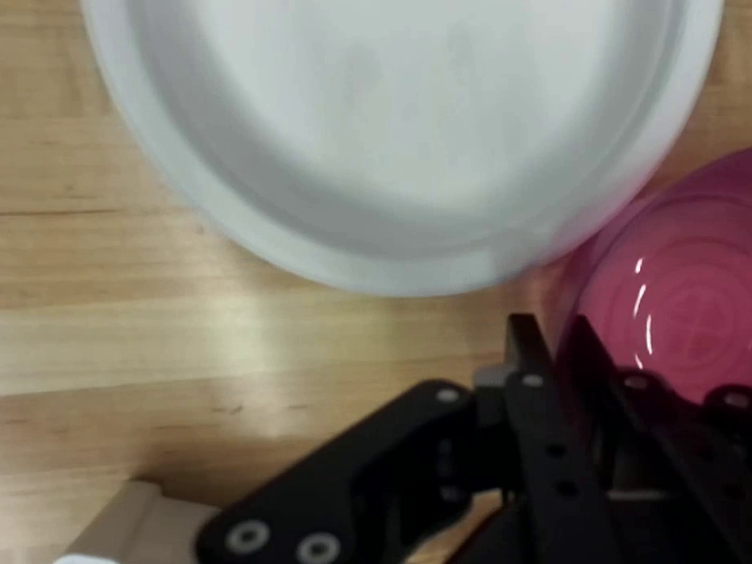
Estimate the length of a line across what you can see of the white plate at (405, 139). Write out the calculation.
True size ≈ 13.9 cm
Opposite edges: (143, 147), (669, 147)
Size in the image = 669 - 143 = 526 px
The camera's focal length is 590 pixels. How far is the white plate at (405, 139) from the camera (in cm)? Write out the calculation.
Distance = focal length · true size / size in the image = 590 · 13.9 / 526 = 15.6 cm
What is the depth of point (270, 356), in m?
0.18
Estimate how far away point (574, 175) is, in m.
0.17
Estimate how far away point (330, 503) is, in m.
0.09
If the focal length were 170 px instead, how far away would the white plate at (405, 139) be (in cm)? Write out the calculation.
Distance = focal length · true size / size in the image = 170 · 13.9 / 526 = 4.5 cm
